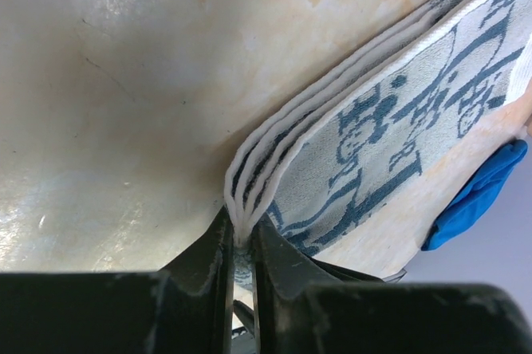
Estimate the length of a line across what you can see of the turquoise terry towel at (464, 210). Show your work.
Real size ≈ 24.2 cm
Edge pixels: (432, 249), (523, 140)
Apparent size = sqrt((523 - 432)^2 + (249 - 140)^2) = 142 px
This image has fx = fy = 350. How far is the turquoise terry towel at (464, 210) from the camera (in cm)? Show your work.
Distance from the camera = focal length * real size / apparent size = 350 * 24.2 / 142 = 59.6 cm
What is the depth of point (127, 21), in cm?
8.4
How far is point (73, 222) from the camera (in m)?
0.11
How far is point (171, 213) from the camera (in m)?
0.14
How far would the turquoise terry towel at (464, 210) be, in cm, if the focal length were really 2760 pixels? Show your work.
Distance from the camera = focal length * real size / apparent size = 2760 * 24.2 / 142 = 470.4 cm
